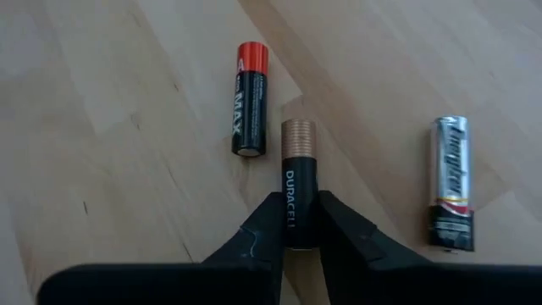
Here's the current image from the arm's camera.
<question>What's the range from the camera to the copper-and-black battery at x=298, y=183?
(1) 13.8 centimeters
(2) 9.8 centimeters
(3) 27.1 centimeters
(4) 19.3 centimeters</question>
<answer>2</answer>
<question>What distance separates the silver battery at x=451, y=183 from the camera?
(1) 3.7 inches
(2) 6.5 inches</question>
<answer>1</answer>
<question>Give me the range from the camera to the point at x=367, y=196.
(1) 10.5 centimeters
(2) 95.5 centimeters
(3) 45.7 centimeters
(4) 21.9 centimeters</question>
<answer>1</answer>
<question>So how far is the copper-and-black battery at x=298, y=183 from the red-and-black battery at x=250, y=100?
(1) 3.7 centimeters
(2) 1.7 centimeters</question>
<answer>1</answer>
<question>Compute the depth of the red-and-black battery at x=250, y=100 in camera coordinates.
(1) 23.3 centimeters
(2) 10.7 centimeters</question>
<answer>2</answer>
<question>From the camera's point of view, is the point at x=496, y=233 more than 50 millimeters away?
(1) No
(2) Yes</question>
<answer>2</answer>
